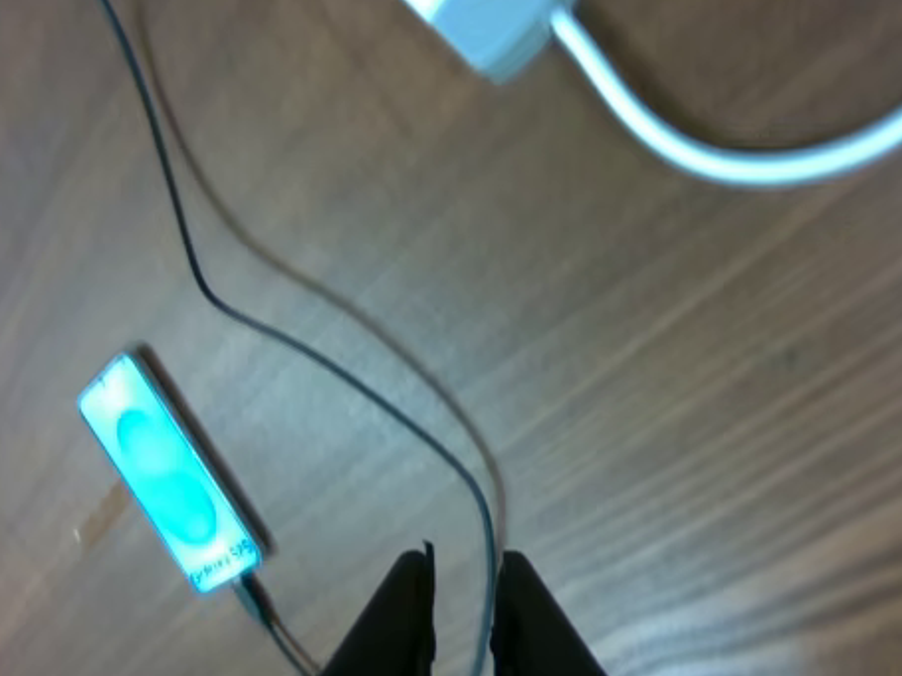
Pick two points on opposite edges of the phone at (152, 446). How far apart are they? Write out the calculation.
Physical span ≈ 14.5 cm
Edge pixels: (103, 370), (235, 575)
Span in pixels = √((235 - 103)² + (575 - 370)²) = 244 px
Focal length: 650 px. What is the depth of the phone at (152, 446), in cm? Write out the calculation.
Distance = focal length · physical span / span in pixels = 650 · 14.5 / 244 = 38.6 cm
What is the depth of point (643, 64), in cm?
23.5
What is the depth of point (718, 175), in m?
0.228
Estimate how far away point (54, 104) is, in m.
0.356
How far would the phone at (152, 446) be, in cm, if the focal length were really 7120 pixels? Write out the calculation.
Distance = focal length · physical span / span in pixels = 7120 · 14.5 / 244 = 423.1 cm
